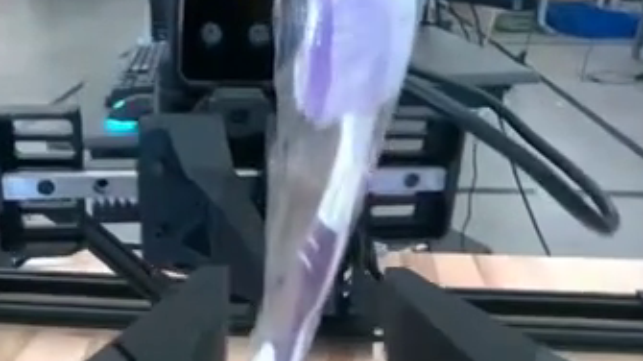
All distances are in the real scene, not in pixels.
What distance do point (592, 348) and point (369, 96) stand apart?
599 mm

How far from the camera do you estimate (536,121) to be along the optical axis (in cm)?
389.2

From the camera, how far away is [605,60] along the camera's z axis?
5.095 m

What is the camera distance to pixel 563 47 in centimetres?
553.6

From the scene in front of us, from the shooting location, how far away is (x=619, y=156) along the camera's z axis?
3433 mm

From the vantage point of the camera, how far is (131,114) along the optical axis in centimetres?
99.8

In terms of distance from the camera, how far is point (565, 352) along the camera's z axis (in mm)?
614

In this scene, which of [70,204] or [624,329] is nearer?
[70,204]

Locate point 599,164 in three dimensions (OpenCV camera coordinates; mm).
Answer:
(1388, -82, 3317)

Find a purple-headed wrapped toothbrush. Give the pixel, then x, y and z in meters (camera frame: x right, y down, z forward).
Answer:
[333,125], at (0.001, -0.009, 0.099)

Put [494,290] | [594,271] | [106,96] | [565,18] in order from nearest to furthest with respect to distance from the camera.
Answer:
[494,290] < [594,271] < [106,96] < [565,18]

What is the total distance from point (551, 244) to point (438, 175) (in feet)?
8.079

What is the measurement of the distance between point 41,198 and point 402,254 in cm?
59.0

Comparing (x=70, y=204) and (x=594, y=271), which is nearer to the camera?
(x=70, y=204)

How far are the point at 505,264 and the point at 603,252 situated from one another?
1.977m

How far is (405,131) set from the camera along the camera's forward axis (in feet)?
0.825

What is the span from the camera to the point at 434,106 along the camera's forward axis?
243mm

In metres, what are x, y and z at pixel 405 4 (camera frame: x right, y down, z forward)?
(0.012, -0.025, 0.090)
